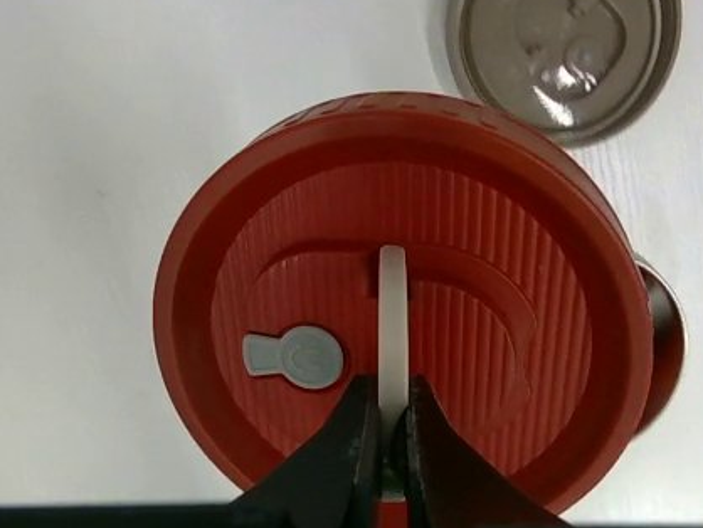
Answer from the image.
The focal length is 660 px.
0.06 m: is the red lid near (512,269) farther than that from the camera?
yes
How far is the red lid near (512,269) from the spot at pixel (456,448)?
about 0.056 m
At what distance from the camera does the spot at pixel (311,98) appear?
about 0.338 m
